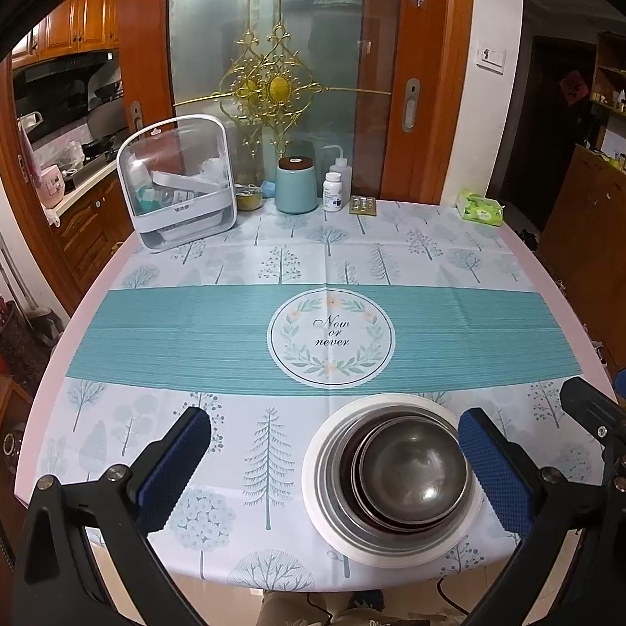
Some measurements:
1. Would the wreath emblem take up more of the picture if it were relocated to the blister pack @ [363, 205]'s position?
no
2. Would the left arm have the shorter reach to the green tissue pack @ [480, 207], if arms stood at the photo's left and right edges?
no
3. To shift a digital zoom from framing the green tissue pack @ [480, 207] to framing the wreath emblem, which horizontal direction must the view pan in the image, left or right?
left
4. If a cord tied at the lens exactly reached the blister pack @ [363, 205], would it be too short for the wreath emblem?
no
